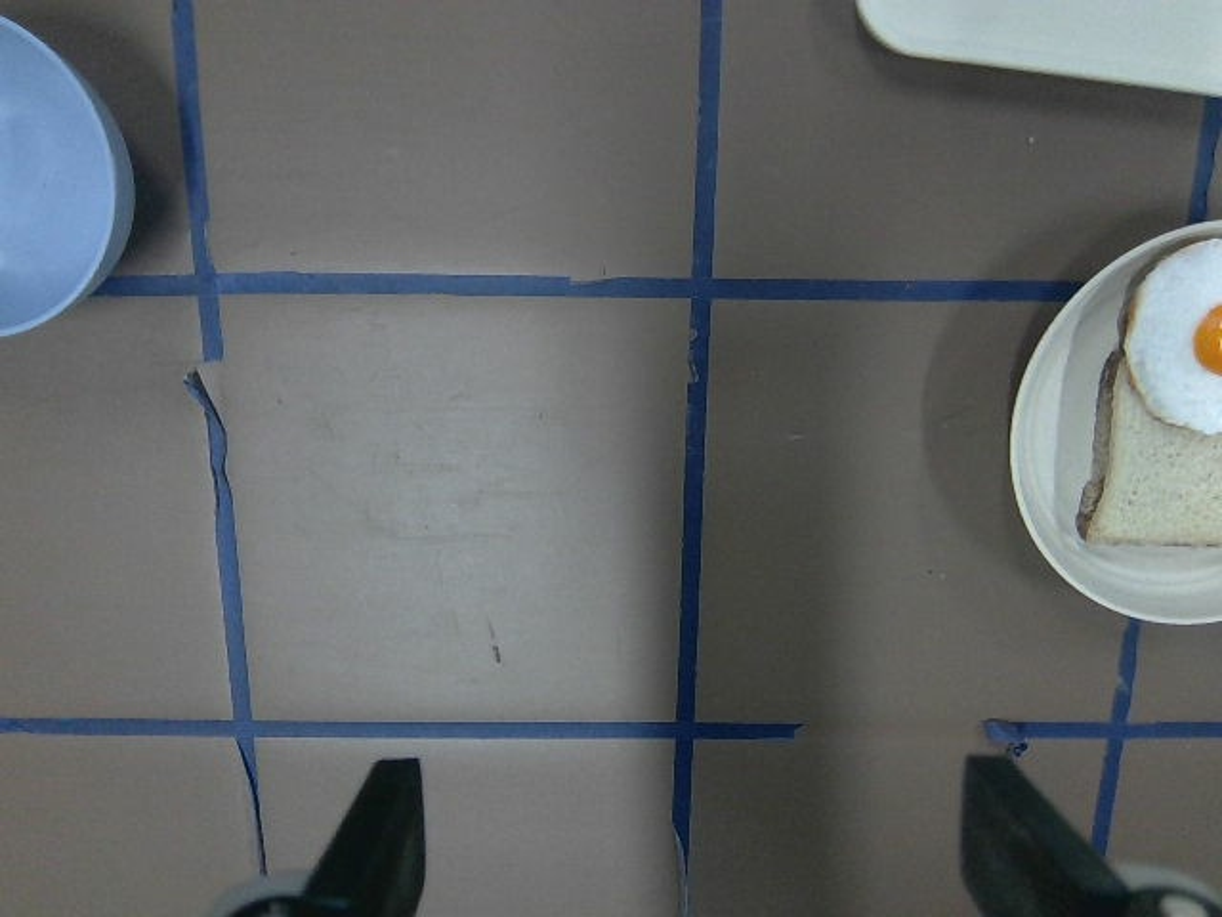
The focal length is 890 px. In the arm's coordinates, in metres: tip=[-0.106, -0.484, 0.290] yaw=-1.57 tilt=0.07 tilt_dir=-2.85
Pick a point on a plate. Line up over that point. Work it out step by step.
Plate: at (1156, 583)
Spot straight below the gripper: (632, 470)
Gap right in the picture ≈ 0.270 m
Gap up in the picture ≈ -0.066 m
Picture right, in the arm's axes = (cos(yaw), sin(yaw)) = (cos(-1.57), sin(-1.57)) = (0.001, -1.000)
Picture up, in the arm's axes = (-sin(yaw), cos(yaw)) = (1.000, 0.001)
Move = gap right * picture right + gap up * picture up = 0.270 * (0.001, -1.000) + (-0.066) * (1.000, 0.001) = (-0.066, -0.270) m
Goal = tip + move = (-0.106, -0.484) + (-0.066, -0.270) = (-0.172, -0.754) m
Distance to move = sqrt((-0.066)^2 + (-0.270)^2) = 0.278 m
Lined up already (within 0.02 m)? 0.278 >= 0.02, so no
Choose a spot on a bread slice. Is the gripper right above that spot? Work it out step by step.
Bread slice: at (1152, 491)
Spot straight below the gripper: (632, 470)
Gap right in the picture ≈ 0.258 m
Gap up in the picture ≈ -0.015 m
Picture right, in the arm's axes = (cos(yaw), sin(yaw)) = (cos(-1.57), sin(-1.57)) = (0.001, -1.000)
Picture up, in the arm's axes = (-sin(yaw), cos(yaw)) = (1.000, 0.001)
Move = gap right * picture right + gap up * picture up = 0.258 * (0.001, -1.000) + (-0.015) * (1.000, 0.001) = (-0.015, -0.258) m
Goal = tip + move = (-0.106, -0.484) + (-0.015, -0.258) = (-0.121, -0.742) m
Distance to move = sqrt((-0.015)^2 + (-0.258)^2) = 0.258 m
Lined up (within 0.02 m)? 0.258 >= 0.02, so no
